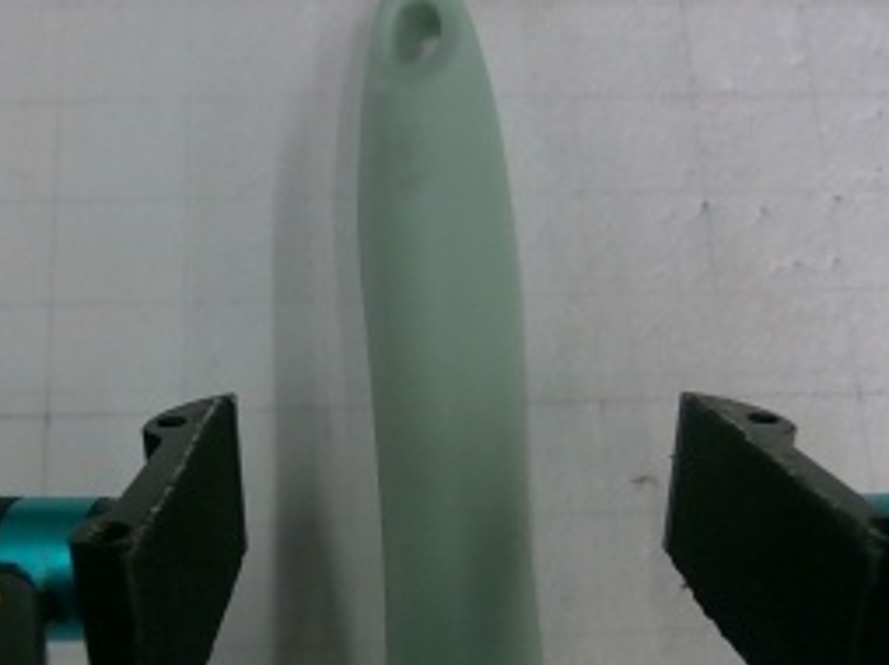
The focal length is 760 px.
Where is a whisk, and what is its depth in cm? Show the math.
Location: (442, 288)
Edges: (377, 424), (524, 415)
Size in the image = sqrt((524 - 377)**2 + (424 - 415)**2) = 147 px
Actual size ~ 2.2 cm
Depth = focal length * actual size / size in the image = 760 * 2.2 / 147 = 11.4 cm
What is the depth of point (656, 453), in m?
0.13
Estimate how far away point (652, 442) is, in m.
0.13
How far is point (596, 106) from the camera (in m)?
0.14
